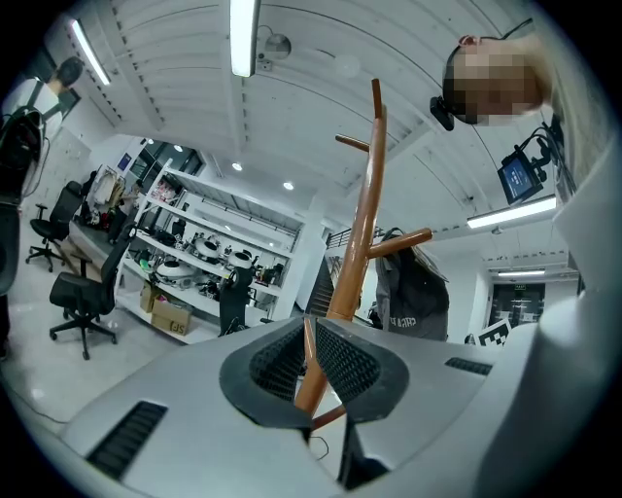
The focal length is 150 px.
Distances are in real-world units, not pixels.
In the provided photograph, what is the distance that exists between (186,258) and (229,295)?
86.5 centimetres

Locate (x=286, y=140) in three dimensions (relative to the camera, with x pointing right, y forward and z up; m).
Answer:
(-0.337, 1.819, 1.527)

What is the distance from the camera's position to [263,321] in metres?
1.339

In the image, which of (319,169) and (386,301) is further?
(319,169)

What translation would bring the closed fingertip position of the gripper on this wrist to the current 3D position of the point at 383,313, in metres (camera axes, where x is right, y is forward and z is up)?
(0.131, 0.138, -0.072)

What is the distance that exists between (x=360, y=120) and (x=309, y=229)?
150.6 cm

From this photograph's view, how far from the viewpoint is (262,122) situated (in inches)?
61.85

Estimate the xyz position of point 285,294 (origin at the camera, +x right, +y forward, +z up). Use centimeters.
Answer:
(-33.1, 191.1, -63.1)

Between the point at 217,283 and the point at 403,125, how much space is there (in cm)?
280.9

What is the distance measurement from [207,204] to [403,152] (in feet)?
22.985

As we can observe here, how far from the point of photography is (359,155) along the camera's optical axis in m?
1.702

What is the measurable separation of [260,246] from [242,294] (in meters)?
0.571

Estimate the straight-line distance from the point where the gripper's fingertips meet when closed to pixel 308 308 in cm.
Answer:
427.4

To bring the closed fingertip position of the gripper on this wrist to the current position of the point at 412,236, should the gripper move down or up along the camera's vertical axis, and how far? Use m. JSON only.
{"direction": "up", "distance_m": 0.067}

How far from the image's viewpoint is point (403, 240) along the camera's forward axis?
0.552 ft

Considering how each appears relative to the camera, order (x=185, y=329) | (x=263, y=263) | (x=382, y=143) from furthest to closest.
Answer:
(x=263, y=263) > (x=185, y=329) > (x=382, y=143)

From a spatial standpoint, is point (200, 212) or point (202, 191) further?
point (200, 212)

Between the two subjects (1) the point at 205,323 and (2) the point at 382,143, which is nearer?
(2) the point at 382,143

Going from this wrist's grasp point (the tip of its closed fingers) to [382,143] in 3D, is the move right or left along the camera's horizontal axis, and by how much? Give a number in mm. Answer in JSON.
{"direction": "right", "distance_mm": 132}

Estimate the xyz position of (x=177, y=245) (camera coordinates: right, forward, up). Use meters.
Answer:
(-1.624, 1.447, 0.022)

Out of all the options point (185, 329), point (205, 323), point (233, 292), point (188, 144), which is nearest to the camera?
point (233, 292)

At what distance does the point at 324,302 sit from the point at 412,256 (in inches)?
184.32

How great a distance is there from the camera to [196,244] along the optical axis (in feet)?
5.149

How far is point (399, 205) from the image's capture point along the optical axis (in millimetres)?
2349

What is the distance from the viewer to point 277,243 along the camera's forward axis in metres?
5.889

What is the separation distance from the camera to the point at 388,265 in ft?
0.961

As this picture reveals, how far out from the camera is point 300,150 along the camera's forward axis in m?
1.943
